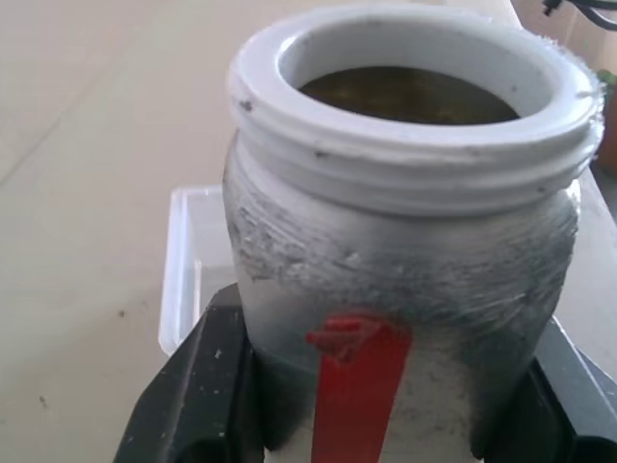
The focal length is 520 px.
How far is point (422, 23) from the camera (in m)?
0.065
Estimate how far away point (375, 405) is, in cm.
6.3
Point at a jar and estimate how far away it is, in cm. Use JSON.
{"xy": [402, 251], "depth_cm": 5.4}
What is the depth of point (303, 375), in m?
0.064
